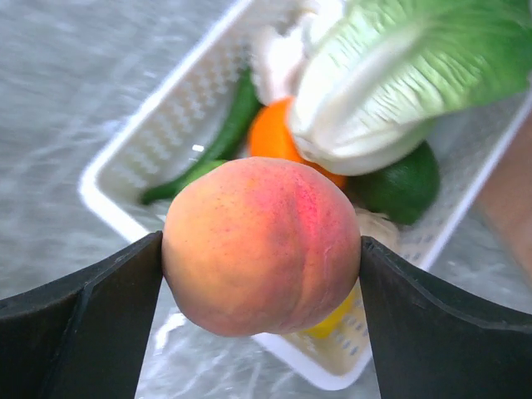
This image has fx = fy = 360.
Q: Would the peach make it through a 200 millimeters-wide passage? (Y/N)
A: Y
